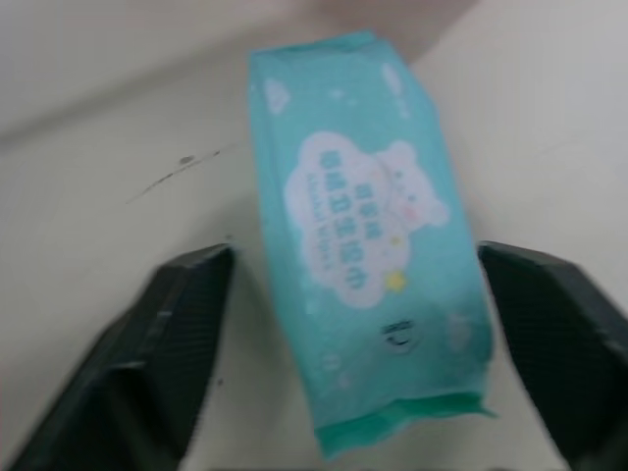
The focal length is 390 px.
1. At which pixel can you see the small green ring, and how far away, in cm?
No small green ring in view, so I can't say.
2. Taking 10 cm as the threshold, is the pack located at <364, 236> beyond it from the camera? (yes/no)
no
